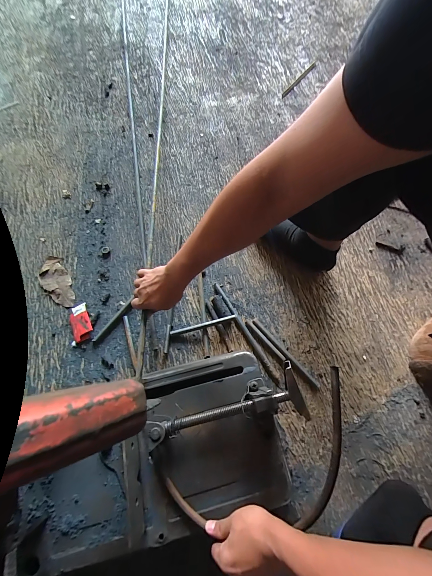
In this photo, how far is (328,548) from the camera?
0.846 feet

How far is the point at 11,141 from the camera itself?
748 mm

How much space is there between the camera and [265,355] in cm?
53.2

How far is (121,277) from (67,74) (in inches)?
32.21

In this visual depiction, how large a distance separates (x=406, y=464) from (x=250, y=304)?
0.431 m

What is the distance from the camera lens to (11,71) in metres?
0.865

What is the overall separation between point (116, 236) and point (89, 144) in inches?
13.73

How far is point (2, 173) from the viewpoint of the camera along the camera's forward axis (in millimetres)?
704

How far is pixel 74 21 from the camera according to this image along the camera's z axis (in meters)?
0.968

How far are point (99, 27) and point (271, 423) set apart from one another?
1499 mm

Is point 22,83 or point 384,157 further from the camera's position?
point 22,83

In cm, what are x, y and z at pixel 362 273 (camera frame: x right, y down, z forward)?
(37.3, -3.8, 61.1)

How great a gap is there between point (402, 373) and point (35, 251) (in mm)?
920

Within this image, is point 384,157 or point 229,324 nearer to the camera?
point 384,157

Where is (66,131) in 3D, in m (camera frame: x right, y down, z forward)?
(-0.473, -0.495, 0.758)

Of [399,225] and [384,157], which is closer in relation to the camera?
[384,157]

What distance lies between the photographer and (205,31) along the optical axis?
0.923m

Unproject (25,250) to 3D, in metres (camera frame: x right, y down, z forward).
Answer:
(-0.490, -0.097, 0.616)

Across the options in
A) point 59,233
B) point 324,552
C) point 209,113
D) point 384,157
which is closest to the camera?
point 384,157

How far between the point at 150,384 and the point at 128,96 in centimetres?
90.7

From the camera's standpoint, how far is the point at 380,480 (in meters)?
0.457

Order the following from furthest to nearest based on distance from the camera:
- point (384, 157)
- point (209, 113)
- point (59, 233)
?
point (209, 113)
point (59, 233)
point (384, 157)

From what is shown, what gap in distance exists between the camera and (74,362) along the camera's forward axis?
1.732 feet
